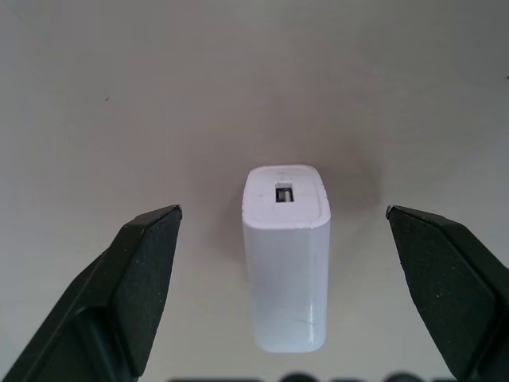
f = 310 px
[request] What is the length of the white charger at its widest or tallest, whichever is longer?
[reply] 6.4 cm.
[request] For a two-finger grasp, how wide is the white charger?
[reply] 2.5 cm.
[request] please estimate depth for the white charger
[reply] 8.9 cm.
